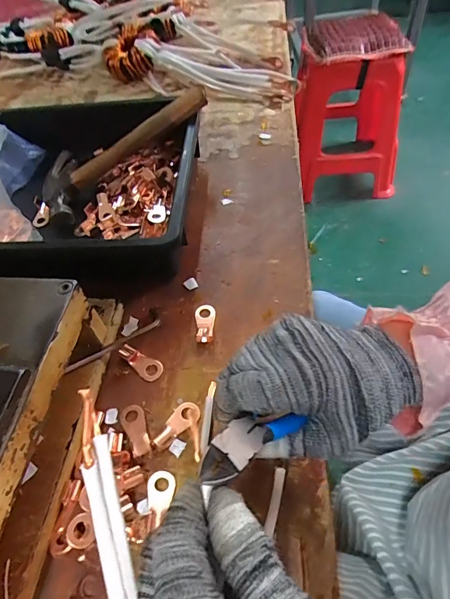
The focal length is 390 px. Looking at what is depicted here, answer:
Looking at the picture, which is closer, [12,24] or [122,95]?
[122,95]

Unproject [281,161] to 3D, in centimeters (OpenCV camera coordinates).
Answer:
(7.0, -16.9, 48.4)

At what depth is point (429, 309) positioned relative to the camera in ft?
0.885

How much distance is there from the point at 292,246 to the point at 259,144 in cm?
18.7

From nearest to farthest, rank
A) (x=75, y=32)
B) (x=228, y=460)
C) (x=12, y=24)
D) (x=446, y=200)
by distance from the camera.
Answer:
(x=228, y=460) → (x=75, y=32) → (x=12, y=24) → (x=446, y=200)

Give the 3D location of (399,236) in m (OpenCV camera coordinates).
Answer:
(0.554, -0.199, 1.255)

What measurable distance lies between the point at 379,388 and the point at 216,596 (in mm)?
134

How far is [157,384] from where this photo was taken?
324mm

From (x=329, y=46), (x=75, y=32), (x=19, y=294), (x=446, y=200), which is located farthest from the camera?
(x=446, y=200)

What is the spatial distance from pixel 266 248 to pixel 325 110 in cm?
126.8

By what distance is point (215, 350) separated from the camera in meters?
0.338

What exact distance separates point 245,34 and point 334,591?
0.828m

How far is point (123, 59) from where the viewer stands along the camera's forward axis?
0.625 m

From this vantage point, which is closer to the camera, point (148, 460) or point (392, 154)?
point (148, 460)

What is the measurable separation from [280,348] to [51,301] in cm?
16.3

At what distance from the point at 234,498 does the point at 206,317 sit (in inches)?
7.82

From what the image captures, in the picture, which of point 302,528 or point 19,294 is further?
point 19,294

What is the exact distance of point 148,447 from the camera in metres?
0.290

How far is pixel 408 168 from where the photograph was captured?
1.411 metres

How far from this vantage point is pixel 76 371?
316 mm

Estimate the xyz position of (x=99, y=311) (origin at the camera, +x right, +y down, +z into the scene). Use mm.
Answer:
(-112, 11, 354)

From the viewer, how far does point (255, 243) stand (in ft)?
1.352

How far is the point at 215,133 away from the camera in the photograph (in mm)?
537
